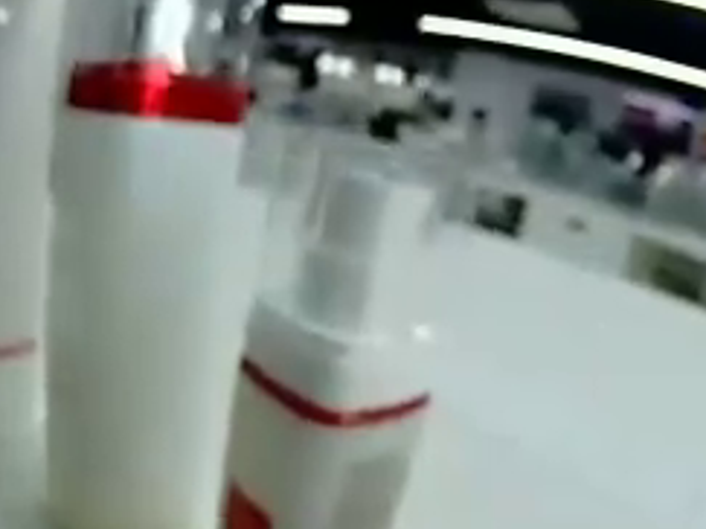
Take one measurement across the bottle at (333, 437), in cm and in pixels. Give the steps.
Physical size ~ 3.3 cm
Edges: (233, 421), (414, 451)
Size in pixels = sqrt((414 - 233)**2 + (451 - 421)**2) = 183 px
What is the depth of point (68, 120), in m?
0.137
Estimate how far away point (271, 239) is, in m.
0.584
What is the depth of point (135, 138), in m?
0.131
